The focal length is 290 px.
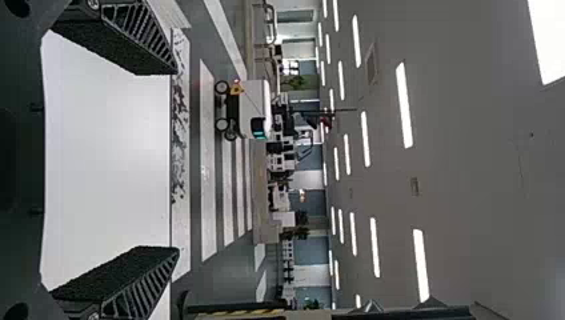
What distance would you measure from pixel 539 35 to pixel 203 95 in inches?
118.52

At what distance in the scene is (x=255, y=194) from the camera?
6.938 meters

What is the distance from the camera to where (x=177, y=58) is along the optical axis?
8.646 feet

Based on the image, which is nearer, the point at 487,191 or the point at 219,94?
the point at 487,191

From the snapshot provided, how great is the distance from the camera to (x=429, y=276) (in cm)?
371.8

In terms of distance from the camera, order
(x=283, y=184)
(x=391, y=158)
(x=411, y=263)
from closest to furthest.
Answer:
1. (x=411, y=263)
2. (x=391, y=158)
3. (x=283, y=184)

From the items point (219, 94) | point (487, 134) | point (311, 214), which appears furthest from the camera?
point (311, 214)

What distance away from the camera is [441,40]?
3.183 meters

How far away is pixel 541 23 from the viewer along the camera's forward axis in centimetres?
189.7

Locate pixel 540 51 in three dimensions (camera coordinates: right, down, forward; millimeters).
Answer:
(1688, -716, 1915)

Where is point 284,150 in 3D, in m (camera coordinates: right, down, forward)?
(-0.084, -0.290, 9.623)

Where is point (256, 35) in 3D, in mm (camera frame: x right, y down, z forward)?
(-878, -3553, 8306)

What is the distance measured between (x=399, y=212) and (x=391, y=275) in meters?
1.394

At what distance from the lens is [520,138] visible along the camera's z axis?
2.128 metres

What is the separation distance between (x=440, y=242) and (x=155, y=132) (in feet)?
12.062

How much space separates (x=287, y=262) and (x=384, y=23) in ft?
34.643

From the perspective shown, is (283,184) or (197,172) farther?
(283,184)

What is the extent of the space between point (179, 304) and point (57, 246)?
2434 mm

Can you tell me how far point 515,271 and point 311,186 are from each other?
10410mm

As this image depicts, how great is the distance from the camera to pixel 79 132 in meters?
0.370

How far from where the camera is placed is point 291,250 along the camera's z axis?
42.139 feet

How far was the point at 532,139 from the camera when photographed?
2.017 m

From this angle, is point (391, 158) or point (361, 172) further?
point (361, 172)
